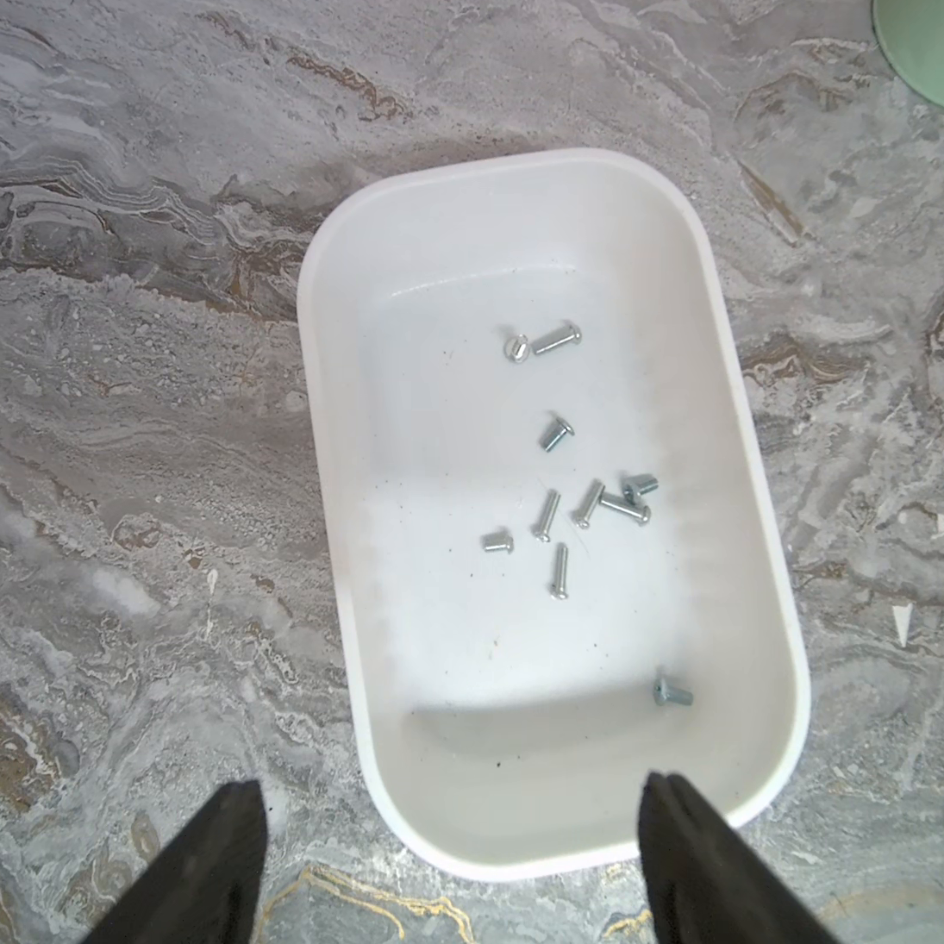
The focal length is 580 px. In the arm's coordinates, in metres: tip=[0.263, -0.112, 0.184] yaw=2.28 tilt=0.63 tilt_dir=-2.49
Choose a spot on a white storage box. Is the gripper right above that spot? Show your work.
White storage box: at (533, 852)
Where the gripper would land: (438, 650)
Error right in the picture ~ 0.031 m
Error up in the picture ~ -0.056 m
Picture right, in the arm's axes = (cos(yaw), sin(yaw)) = (cos(2.28), sin(2.28)) = (-0.651, 0.759)
Picture up, in the arm's axes = (-sin(yaw), cos(yaw)) = (-0.759, -0.651)
Move = error right * picture right + error up * picture up = 0.031 * (-0.651, 0.759) + (-0.056) * (-0.759, -0.651) = (0.022, 0.060) m
New position = tip + move = (0.263, -0.112) + (0.022, 0.060) = (0.285, -0.052) m
Length of the move = sqrt(0.022**2 + 0.060**2) = 0.064 m
Lined up (within 0.02 m)? 0.064 >= 0.02, so no
